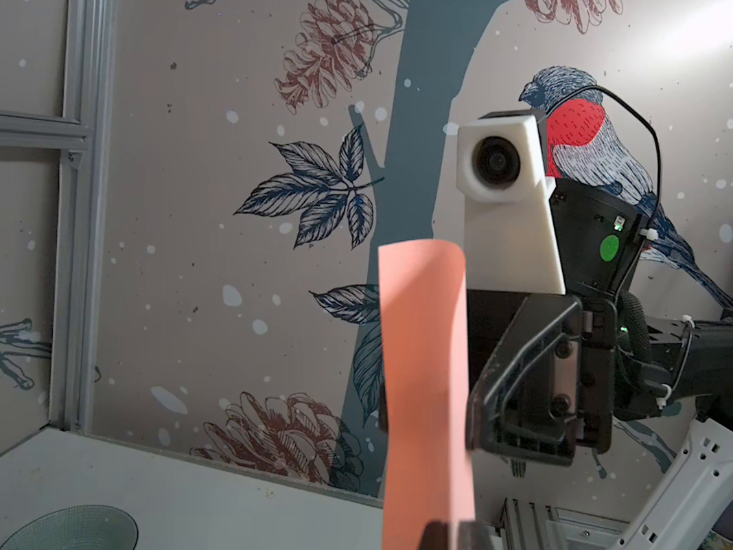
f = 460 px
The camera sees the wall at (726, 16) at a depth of 0.555m.
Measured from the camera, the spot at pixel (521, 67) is 0.627m away.
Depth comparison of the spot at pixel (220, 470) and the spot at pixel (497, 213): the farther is the spot at pixel (220, 470).
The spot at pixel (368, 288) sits 0.738m from the camera.
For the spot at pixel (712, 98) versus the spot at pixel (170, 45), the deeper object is the spot at pixel (170, 45).
